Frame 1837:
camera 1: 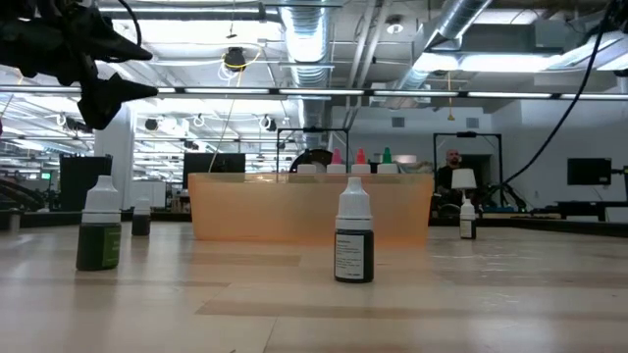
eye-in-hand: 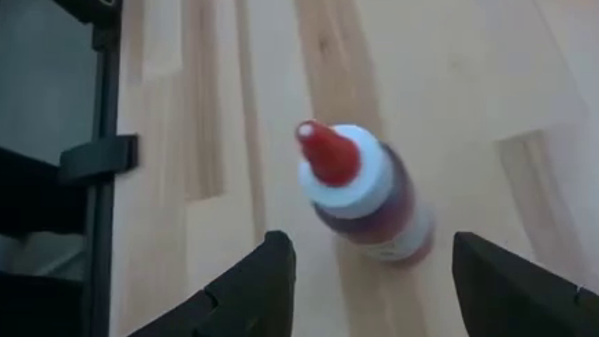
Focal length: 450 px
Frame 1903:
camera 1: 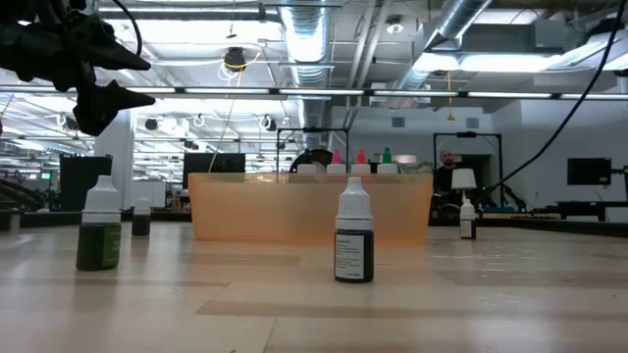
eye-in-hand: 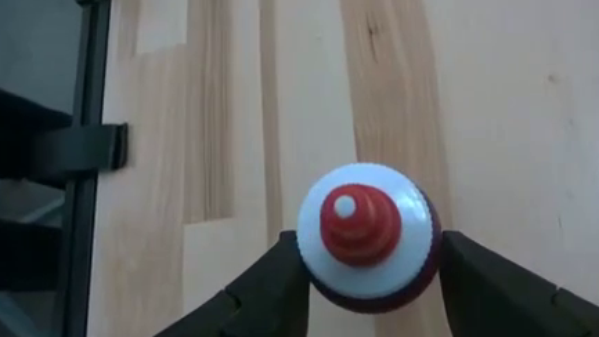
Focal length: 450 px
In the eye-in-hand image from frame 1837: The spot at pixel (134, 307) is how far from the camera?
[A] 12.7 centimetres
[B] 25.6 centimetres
B
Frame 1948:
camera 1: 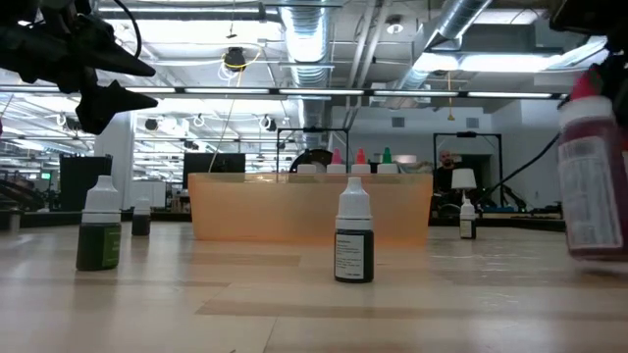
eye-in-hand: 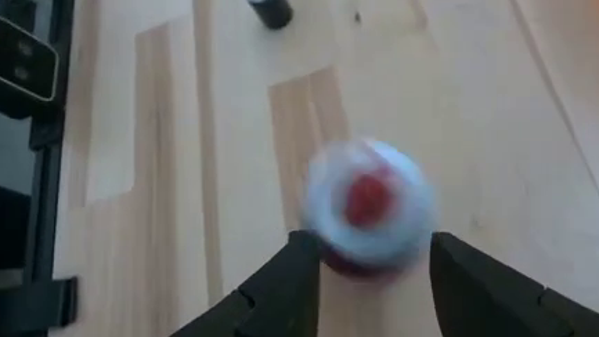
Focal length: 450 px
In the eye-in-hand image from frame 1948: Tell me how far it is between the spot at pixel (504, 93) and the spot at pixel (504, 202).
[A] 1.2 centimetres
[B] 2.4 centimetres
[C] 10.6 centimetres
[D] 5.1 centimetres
D
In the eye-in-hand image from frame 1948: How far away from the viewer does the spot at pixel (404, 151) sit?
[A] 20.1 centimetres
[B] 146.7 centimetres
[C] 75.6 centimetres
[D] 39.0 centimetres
A
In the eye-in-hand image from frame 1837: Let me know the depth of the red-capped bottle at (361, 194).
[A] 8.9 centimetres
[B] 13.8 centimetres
B
